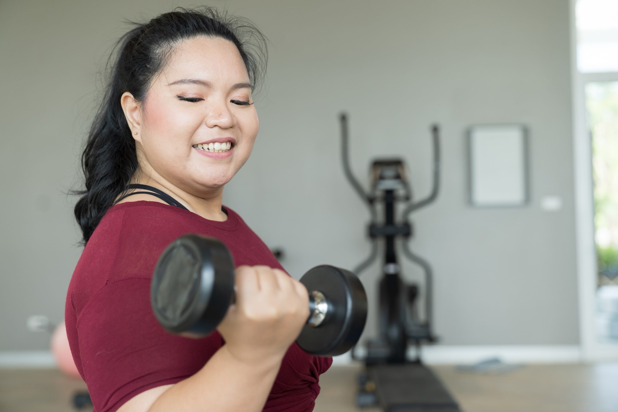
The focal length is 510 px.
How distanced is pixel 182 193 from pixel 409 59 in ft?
11.1

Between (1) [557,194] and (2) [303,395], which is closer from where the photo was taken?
(2) [303,395]

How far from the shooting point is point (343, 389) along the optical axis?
3143 millimetres

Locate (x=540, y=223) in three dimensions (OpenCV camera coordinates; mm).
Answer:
(1695, 131, 3722)

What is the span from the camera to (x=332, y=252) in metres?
3.81

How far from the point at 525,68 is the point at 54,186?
366 cm

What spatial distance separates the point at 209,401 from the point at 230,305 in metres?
0.10

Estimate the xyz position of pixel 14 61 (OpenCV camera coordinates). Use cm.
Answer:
(-226, -111, 391)

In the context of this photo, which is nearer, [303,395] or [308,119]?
[303,395]

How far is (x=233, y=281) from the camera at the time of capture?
0.42 m

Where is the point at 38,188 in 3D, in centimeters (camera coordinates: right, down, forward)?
(-208, -14, 392)

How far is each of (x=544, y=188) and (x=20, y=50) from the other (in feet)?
13.4

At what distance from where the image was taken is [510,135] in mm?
3715

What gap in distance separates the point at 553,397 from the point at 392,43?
2592mm

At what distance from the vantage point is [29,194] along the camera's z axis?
3.92 metres

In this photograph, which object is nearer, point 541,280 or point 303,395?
point 303,395

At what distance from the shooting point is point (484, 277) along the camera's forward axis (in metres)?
3.75

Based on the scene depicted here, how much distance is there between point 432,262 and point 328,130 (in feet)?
4.09

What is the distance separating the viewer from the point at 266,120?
383 cm

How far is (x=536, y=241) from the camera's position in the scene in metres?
3.72

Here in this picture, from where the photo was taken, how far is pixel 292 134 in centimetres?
383
